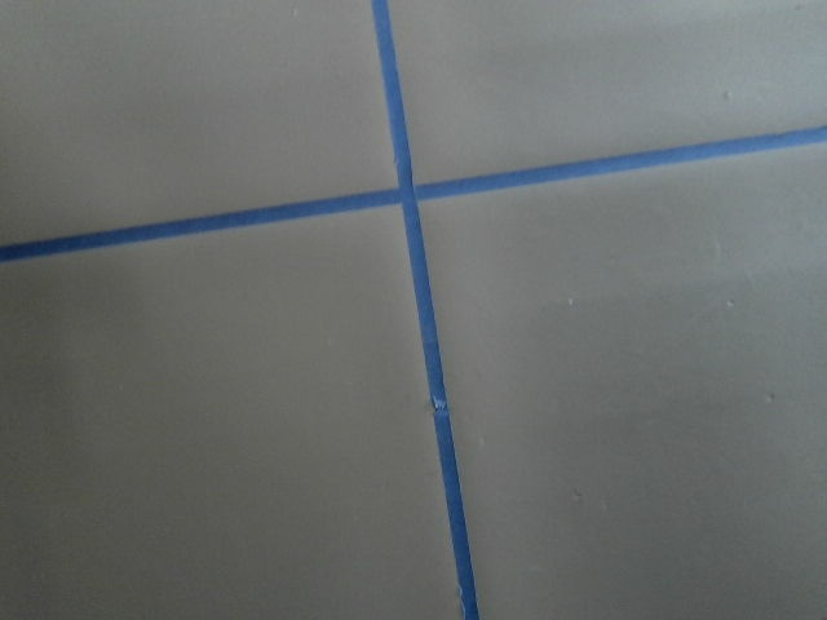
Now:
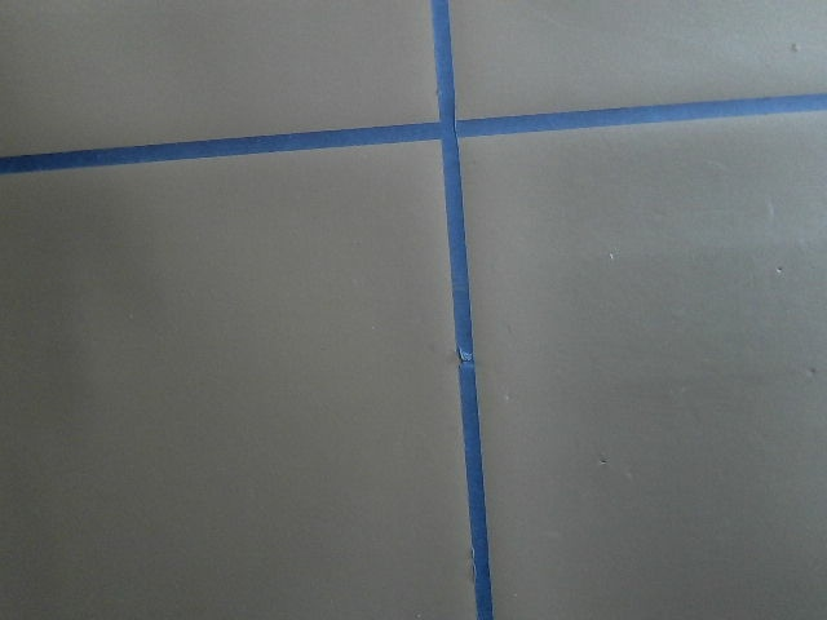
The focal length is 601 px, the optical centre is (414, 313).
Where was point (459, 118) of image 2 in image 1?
[417, 183]
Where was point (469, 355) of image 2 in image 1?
[443, 403]
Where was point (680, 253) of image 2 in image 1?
[635, 294]
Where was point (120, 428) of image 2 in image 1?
[118, 494]
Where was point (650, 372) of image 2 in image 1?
[616, 408]
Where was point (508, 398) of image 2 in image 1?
[483, 442]
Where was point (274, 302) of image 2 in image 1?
[256, 366]
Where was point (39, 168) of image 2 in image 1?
[29, 256]
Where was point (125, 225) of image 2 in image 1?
[113, 303]
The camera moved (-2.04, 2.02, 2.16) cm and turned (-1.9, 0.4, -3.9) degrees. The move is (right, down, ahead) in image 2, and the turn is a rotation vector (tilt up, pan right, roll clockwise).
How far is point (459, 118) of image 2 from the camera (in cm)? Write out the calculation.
Same point in image 1: (417, 183)
Lens distortion: small
With the camera's turn undone = (417, 183) rotated by (1.9, -0.4, 3.9) degrees = (422, 162)
Disparity in y = 162 - 118 = 44 px
Pixels from centre = 162 - 313 = -151 px
Depth = (focal length · move down - pixels from centre · move ahead) / disparity = (601 · 2.02 - (-151) · 2.16) / 44 = (1214.02 - (-326.16)) / 44 = 1540.18 / 44 = 35.0 cm
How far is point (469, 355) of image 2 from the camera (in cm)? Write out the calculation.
Same point in image 1: (443, 403)
Lens distortion: small
With the camera's turn undone = (443, 403) rotated by (1.9, -0.4, 3.9) degrees = (433, 384)
Disparity in x = 433 - 469 = -36 px
Pixels from centre = 433 - 414 = 19 px
Depth = (focal length · move right - pixels from centre · move ahead) / disparity = (601 · (-2.04) - 19 · 2.16) / (-36) = (-1226.04 - 41.04) / (-36) = -1267.08 / (-36) = 35.2 cm
